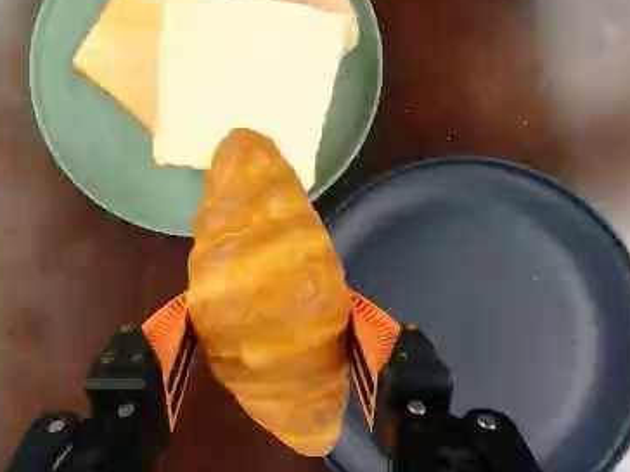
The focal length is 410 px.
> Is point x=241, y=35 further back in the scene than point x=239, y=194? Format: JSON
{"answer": true}
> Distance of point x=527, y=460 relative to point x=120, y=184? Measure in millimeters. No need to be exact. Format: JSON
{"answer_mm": 284}
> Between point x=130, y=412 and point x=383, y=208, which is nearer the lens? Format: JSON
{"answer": "point x=130, y=412"}
